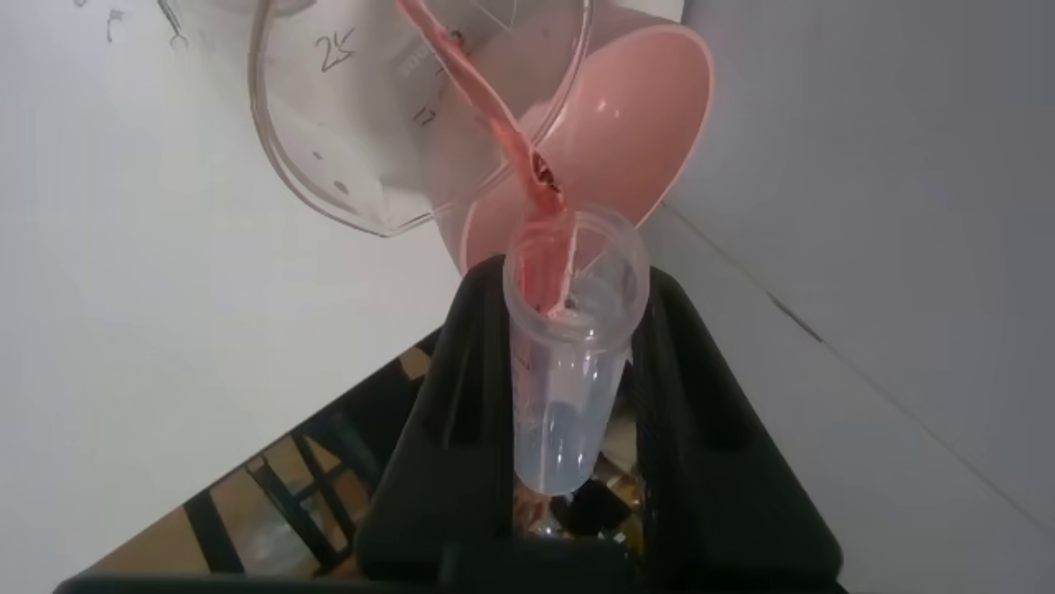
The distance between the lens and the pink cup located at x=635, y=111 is 28 centimeters.
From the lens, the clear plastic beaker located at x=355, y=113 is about 23 centimeters away.
